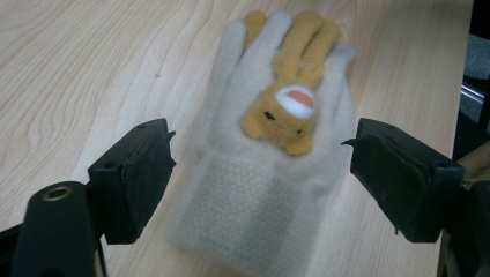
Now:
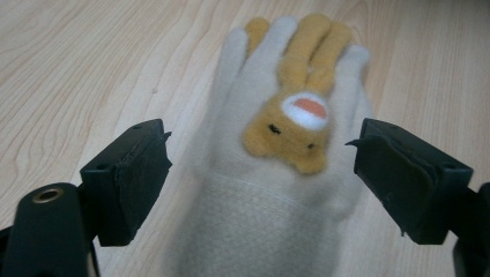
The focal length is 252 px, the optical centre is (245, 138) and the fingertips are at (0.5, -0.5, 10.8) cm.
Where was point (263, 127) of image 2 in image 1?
[260, 114]
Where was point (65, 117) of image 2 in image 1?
[72, 96]
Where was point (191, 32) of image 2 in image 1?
[192, 21]
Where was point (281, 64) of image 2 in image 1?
[276, 57]
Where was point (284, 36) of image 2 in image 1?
[280, 31]
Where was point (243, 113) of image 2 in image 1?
[242, 100]
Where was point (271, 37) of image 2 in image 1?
[267, 31]
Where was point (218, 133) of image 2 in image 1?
[220, 117]
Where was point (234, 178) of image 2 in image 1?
[233, 156]
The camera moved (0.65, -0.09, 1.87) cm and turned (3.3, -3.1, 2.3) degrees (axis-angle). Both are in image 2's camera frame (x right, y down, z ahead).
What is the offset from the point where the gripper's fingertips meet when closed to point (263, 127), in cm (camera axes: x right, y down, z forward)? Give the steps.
Same point in image 1: (260, 114)
Lens distortion: small
With the camera's turn undone = (260, 114) rotated by (-3.3, 3.1, -2.3) degrees = (273, 128)
Shift in x = 273 - 263 = 10 px
Pixels from centre = 273 - 245 = 28 px
Depth = (focal length * move right - pixels from centre * move ahead) / shift = (252 * 0.65 - 28 * 1.87) / 10 = (163.8 - 52.36) / 10 = 111.44 / 10 = 11.1 cm
Right of the camera = (x - centre x) * depth / focal length = (263 - 245) * 11.1 / 252 = 0.8 cm
Down from the camera = (y - centre y) * depth / focal length = (127 - 138) * 11.1 / 252 = -0.5 cm
Offset = (right, down, depth) - fingertips = (0.8, -0.5, 11.1) - (0.5, -0.5, 10.8) = (0.3, 0.0, 0.3) cm
Between the fingers? yes
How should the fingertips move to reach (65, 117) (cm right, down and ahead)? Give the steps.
Same point in image 1: (72, 96)
Lens distortion: small
With the camera's turn undone = (72, 96) rotated by (-3.3, 3.1, -2.3) degrees = (91, 118)
Shift in x = 91 - 65 = 26 px
Pixels from centre = 91 - 245 = -154 px
Depth = (focal length * move right - pixels from centre * move ahead) / shift = (252 * 0.65 - (-154) * 1.87) / 26 = (163.8 - (-287.98)) / 26 = 451.78 / 26 = 17.4 cm
Right of the camera ≈ -12.6 cm
Down from the camera ≈ -1.5 cm
Offset = (right, down, depth) - fingertips = (-12.6, -1.5, 17.4) - (0.5, -0.5, 10.8) = (-13.1, -1.0, 6.6) cm
Between the fingers? no
